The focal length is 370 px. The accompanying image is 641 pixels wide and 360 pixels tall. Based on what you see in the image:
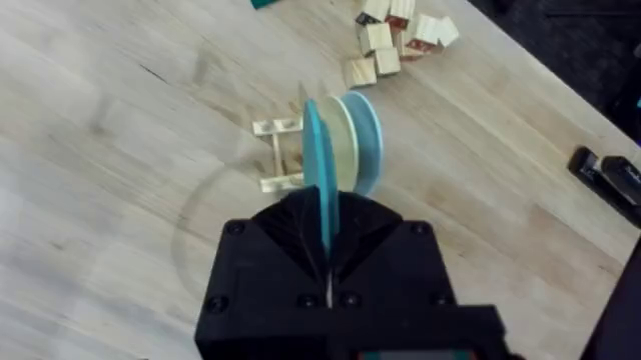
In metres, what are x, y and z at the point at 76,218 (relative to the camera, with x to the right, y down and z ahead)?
(-0.265, 0.047, 0.391)

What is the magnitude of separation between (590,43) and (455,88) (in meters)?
1.567

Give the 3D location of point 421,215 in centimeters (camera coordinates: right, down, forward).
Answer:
(13.0, 5.5, 49.5)

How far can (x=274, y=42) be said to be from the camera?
0.440 metres

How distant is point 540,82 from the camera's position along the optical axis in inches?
21.28

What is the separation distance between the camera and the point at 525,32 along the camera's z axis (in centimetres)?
153.9

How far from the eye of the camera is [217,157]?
1.398 ft

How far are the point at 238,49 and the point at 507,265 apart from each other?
1.551 feet

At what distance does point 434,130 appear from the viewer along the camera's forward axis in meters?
0.497

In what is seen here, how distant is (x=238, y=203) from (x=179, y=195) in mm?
66

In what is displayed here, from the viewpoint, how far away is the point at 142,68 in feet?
1.324

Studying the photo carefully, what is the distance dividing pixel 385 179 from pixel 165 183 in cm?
26.7

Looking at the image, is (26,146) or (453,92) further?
(453,92)

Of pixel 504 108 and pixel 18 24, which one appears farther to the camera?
pixel 504 108

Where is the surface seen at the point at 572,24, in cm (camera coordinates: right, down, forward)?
(107.9, -65.8, 159.6)

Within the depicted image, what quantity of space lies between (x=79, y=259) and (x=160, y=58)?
236 mm

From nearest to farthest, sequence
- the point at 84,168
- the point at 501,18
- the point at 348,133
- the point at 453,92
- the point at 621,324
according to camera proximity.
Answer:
the point at 348,133, the point at 84,168, the point at 453,92, the point at 621,324, the point at 501,18

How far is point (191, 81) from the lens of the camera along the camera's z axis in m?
0.417

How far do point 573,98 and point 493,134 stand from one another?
0.155 metres

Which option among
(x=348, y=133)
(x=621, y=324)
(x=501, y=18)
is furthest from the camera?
(x=501, y=18)

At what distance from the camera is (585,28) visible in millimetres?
1612

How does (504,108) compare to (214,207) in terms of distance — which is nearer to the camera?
(214,207)

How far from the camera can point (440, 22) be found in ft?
1.414
